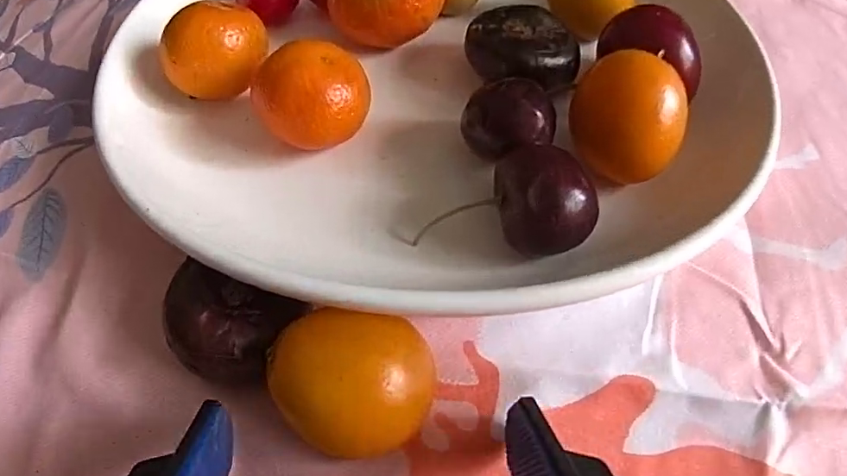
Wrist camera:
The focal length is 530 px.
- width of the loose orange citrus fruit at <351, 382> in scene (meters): 0.038
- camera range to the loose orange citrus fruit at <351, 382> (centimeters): 11.1
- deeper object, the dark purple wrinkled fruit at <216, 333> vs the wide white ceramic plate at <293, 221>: wide white ceramic plate
